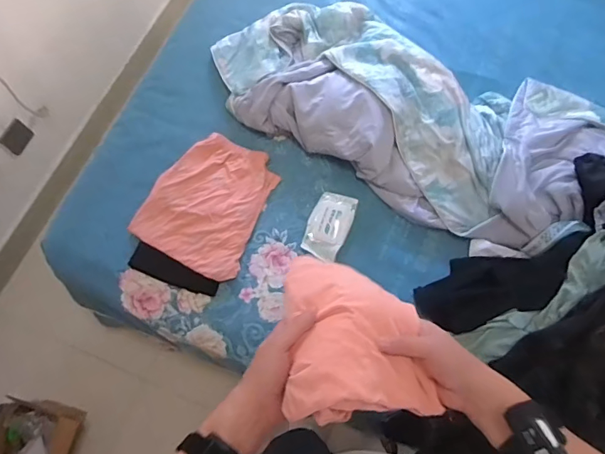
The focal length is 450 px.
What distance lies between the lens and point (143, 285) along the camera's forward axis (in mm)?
1033

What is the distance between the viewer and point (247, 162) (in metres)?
1.10

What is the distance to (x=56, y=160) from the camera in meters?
1.53

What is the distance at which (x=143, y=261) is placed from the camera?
3.397 ft

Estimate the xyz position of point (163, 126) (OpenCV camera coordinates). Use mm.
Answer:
(-336, -243, 1127)

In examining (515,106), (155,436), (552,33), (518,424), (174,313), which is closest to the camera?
(518,424)

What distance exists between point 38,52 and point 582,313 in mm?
1652

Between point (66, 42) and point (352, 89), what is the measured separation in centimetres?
104.4

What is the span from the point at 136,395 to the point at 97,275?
551 mm

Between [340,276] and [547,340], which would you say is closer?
[340,276]

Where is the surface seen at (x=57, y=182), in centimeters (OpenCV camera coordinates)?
(-81.4, -15.0, 157.4)

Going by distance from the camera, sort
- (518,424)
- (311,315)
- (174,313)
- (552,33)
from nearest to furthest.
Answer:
(518,424), (311,315), (174,313), (552,33)

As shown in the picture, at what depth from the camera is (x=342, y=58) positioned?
109.7cm

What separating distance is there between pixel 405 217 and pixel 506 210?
227 millimetres

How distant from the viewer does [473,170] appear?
3.390 ft

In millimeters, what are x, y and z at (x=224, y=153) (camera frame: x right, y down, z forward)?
(-188, -179, 1114)

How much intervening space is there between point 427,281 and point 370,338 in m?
0.58

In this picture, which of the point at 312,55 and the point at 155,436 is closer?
the point at 312,55

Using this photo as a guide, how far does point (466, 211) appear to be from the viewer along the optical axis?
103.2cm

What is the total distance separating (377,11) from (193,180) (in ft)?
2.31

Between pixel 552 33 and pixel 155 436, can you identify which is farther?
pixel 155 436

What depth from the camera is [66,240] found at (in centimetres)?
107.8

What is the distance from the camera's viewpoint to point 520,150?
1.02 m
